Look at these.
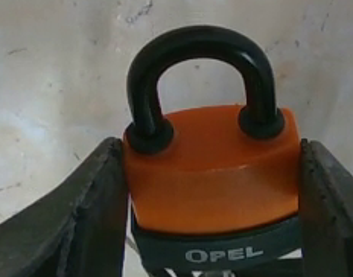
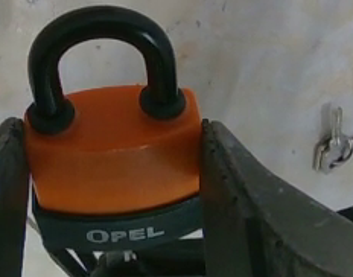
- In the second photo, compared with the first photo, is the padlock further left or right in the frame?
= left
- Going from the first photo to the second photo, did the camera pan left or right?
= right
